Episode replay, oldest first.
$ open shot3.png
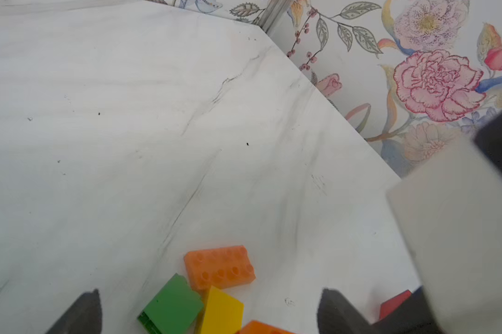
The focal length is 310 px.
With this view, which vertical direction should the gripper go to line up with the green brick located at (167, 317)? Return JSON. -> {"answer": "down"}
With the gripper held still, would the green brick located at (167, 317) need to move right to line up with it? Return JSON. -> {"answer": true}
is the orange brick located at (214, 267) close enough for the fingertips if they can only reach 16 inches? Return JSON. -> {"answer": true}
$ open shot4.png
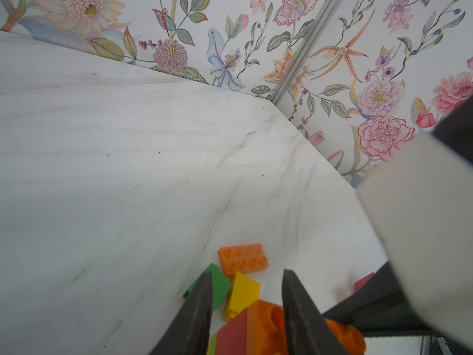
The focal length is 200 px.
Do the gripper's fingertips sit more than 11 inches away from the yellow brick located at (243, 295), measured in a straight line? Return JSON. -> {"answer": false}
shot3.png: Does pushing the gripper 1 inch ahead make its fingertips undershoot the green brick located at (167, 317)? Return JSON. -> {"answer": true}
